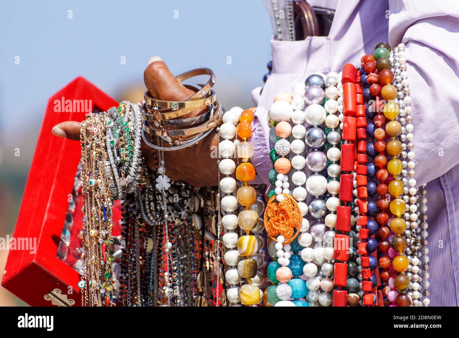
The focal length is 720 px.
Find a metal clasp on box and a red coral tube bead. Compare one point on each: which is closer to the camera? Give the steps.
Metal clasp on box: at (59, 298), depth ~ 73.3 cm
Red coral tube bead: at (349, 99), depth ~ 59.5 cm
Comparison: 59.5 < 73.3
Closer: red coral tube bead
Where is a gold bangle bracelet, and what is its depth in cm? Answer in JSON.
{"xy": [188, 130], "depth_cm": 63.6}
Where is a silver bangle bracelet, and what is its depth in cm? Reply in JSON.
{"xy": [176, 146], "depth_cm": 64.8}
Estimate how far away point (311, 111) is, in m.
0.608
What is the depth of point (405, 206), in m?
0.593
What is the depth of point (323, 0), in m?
0.771
